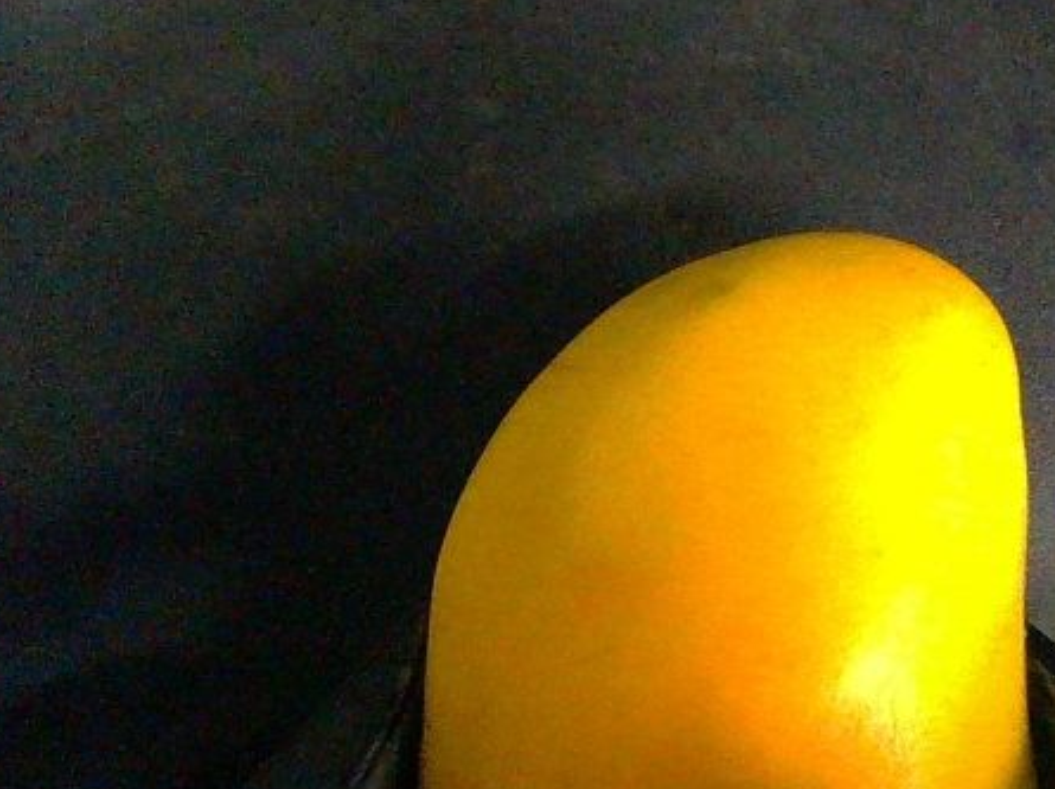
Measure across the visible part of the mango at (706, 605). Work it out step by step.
Actual size ≈ 5.0 cm
Edges: (432, 605), (1025, 605)
Size in the image = 1025 − 432 = 593 px
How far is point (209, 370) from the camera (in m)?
0.141
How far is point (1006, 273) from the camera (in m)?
0.137
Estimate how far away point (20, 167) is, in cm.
14.9
